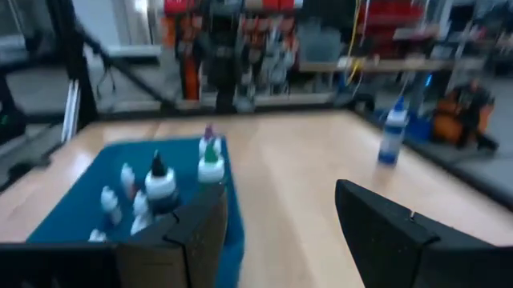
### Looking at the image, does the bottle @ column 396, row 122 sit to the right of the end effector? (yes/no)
Yes.

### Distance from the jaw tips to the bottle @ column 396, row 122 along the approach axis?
33.8 cm.

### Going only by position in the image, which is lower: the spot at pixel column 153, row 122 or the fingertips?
The fingertips.

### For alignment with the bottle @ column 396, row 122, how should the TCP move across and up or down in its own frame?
23.1 cm right, 6.5 cm down.

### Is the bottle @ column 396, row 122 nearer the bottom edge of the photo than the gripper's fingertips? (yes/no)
No.

